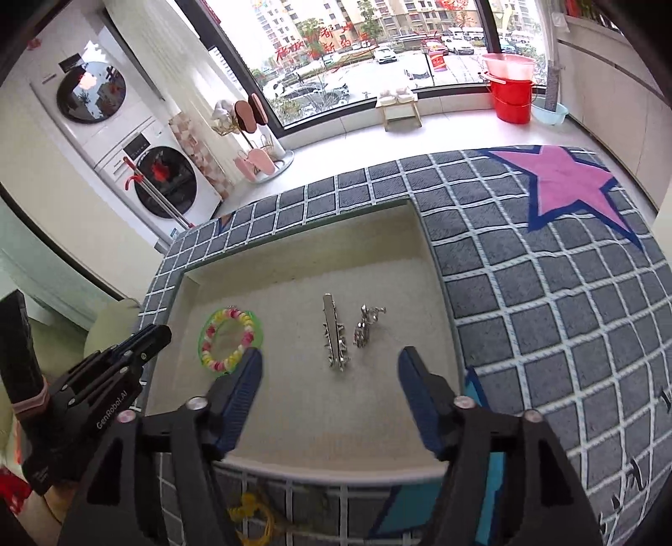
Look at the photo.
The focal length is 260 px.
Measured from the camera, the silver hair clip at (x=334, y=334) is 0.200 m away.
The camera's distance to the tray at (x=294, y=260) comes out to 0.265 m.
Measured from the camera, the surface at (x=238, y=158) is 1.535 m away.
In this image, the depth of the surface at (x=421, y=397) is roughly 0.085 m.
